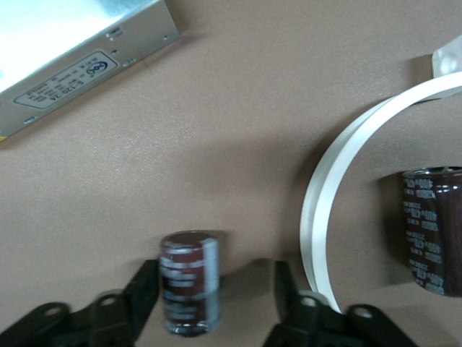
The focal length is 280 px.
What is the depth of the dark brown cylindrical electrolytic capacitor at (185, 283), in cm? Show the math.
Physical size ~ 2.8 cm
Edge pixels: (162, 284), (218, 283)
Apparent size = sqrt((218 - 162)**2 + (284 - 283)**2) = 56 px
Depth = focal length * physical size / apparent size = 280 * 2.8 / 56 = 14.0 cm
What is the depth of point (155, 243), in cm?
16.1
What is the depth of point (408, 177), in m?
0.145
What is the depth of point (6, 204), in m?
0.160
